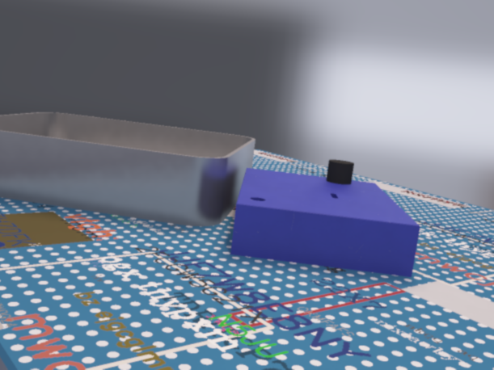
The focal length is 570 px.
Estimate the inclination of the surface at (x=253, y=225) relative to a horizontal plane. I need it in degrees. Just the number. 90
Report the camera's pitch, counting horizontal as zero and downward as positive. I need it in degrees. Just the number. 10
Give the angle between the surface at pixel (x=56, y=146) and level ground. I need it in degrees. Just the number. 90
